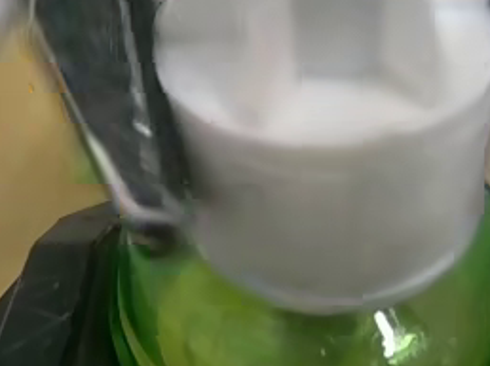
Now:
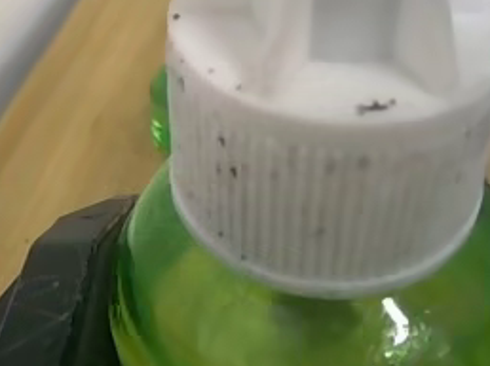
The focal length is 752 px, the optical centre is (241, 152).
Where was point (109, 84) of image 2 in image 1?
[42, 117]
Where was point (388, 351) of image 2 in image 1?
moved
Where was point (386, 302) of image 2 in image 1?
moved
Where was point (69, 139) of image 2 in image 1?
[8, 174]
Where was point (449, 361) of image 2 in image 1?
on the gripper
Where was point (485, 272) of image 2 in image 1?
on the gripper
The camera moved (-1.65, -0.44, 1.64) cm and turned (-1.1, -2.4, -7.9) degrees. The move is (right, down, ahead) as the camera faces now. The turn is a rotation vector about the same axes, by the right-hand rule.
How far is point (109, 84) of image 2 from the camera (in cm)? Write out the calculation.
Same point in image 1: (42, 117)
Lens distortion: small
Without the rotation = (42, 117) rotated by (1.1, 2.4, 7.9) degrees = (83, 78)
Parallax in x = 83 - 109 = -26 px
Pixels from centre = 83 - 241 = -158 px
Depth = (focal length * move right - pixels from centre * move ahead) / parallax = (752 * (-1.65) - (-158) * 1.64) / (-26) = (-1240.8 - (-259.12)) / (-26) = -981.68 / (-26) = 37.8 cm
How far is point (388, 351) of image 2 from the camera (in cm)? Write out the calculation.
Same point in image 1: it moved, so can't triangulate
Estimated depth: about 6.4 cm
